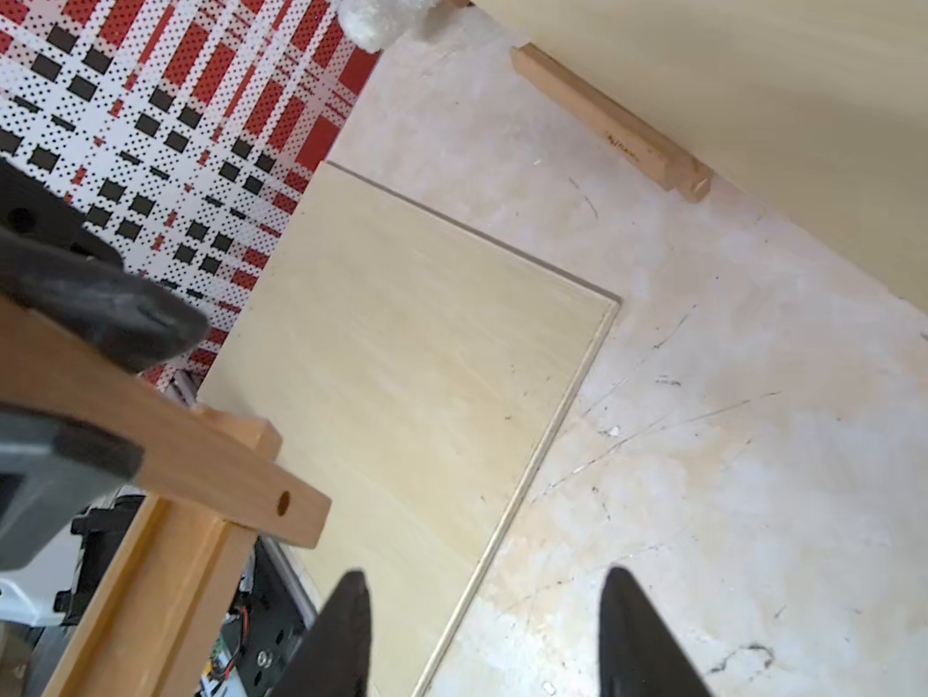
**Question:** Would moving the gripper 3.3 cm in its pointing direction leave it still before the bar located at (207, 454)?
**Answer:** yes

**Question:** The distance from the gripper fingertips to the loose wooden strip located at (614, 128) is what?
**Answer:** 33.4 cm

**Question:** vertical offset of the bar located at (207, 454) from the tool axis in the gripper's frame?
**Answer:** down: 2.2 cm

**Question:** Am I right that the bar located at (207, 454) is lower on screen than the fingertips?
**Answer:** no

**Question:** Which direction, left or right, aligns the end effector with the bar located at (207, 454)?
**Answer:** left

